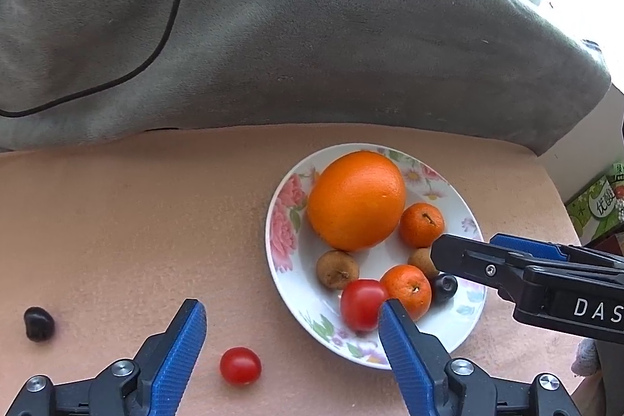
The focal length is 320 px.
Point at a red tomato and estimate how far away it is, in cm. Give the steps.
Location: (363, 296)
Opposite edges: (351, 328), (372, 279)
Span in the image = sqrt((372 - 351)^2 + (328 - 279)^2) = 53 px
True span ≈ 3.3 cm
Distance = focal length * true span / span in the image = 320 * 3.3 / 53 = 19.9 cm
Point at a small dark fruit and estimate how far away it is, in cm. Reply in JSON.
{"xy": [40, 326], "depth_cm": 15.8}
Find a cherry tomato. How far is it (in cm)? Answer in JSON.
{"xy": [239, 362], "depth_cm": 17.4}
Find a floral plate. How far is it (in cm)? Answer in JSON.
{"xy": [294, 247], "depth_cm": 21.7}
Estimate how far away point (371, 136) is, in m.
0.296
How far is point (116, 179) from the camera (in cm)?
23.4
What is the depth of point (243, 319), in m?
0.205
